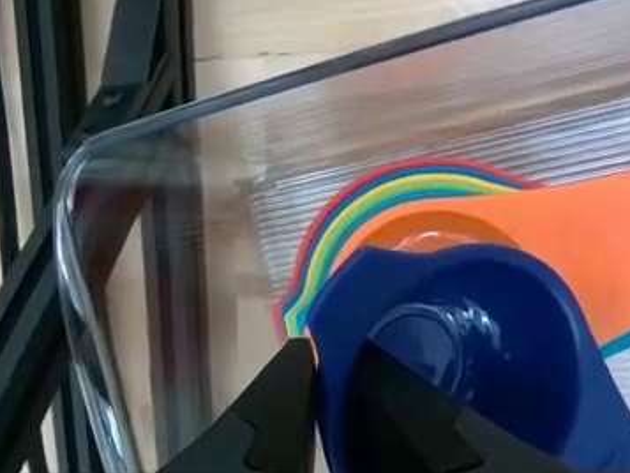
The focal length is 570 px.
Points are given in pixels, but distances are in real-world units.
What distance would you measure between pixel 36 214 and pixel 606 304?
0.755 ft

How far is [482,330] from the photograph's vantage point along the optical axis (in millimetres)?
117

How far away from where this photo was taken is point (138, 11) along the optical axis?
0.22 m

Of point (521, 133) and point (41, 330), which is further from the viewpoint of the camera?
point (521, 133)

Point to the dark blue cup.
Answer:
(479, 364)

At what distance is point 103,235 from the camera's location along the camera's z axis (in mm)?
180

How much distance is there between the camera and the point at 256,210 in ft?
0.81

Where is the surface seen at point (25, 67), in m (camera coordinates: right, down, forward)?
(-0.126, -0.074, 0.243)

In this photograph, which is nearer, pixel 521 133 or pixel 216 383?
pixel 521 133

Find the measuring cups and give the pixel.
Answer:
[412, 221]

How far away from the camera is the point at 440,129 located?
22.4 cm

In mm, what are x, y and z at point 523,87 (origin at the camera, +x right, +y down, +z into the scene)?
(75, -54, 215)

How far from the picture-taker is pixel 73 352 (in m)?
0.16

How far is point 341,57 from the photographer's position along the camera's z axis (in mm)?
225

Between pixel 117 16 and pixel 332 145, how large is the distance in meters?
0.10

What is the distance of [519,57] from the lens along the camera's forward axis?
21.4 cm

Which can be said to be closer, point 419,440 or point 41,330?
point 419,440

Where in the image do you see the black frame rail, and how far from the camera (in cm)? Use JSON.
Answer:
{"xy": [39, 293], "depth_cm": 15.9}

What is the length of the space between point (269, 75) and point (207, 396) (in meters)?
0.15

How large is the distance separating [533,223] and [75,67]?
0.659ft
